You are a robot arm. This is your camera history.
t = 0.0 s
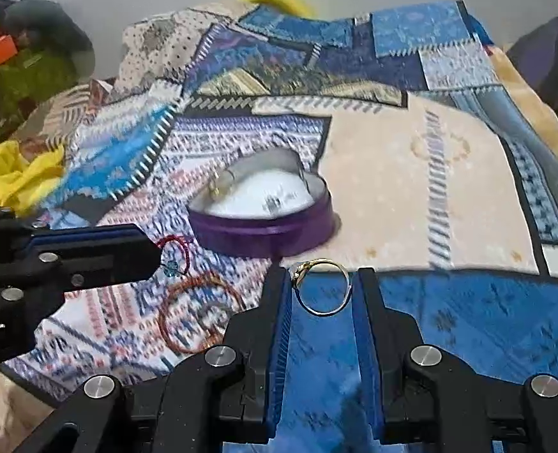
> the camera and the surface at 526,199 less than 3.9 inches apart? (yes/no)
No.
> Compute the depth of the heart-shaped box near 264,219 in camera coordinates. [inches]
9.7 inches.
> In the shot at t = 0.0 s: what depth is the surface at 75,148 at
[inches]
29.3 inches.
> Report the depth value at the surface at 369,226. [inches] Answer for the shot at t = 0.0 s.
10.3 inches.
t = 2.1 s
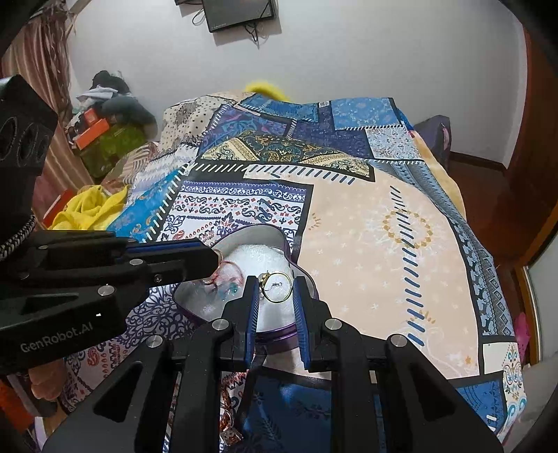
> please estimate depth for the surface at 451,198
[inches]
11.4 inches.
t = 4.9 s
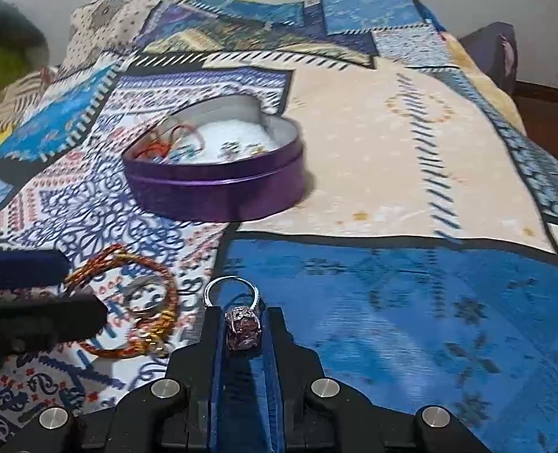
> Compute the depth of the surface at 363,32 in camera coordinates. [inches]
22.6 inches.
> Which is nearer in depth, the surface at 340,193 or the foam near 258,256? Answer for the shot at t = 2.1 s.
The foam near 258,256.
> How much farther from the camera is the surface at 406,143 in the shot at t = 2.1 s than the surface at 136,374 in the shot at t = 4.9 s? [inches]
11.5 inches.
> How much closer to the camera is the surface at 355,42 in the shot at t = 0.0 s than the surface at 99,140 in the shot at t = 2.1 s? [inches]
11.7 inches.
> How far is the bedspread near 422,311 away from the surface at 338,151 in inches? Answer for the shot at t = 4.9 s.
4.8 inches.
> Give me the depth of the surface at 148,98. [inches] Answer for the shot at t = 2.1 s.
48.3 inches.
